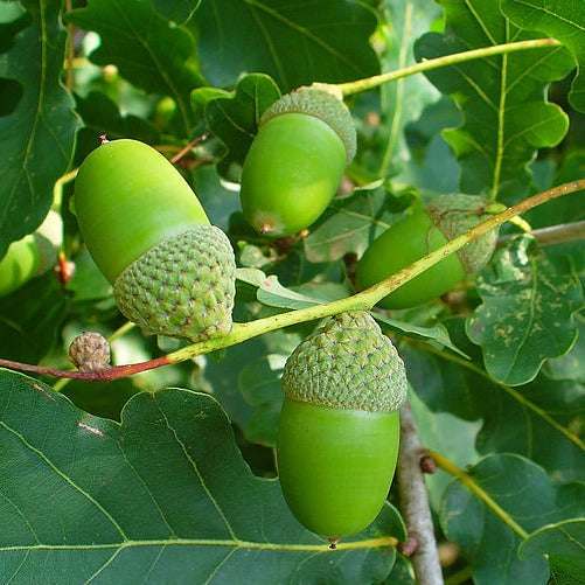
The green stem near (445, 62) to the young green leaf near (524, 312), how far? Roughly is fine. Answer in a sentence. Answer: They're about 4 cm apart.
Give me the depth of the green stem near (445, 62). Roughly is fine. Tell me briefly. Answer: Maybe 22 cm.
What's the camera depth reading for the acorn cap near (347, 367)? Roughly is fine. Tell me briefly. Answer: Looks like 18 cm.
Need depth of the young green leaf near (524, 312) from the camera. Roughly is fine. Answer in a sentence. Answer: That's 23 cm.
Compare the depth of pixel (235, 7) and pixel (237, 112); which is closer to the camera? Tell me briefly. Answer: Closer: pixel (237, 112)
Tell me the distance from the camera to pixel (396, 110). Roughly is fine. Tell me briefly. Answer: Depth: 29 cm.
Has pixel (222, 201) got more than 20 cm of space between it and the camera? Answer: yes
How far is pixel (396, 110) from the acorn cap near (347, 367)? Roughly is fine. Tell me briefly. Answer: Close to 13 cm.
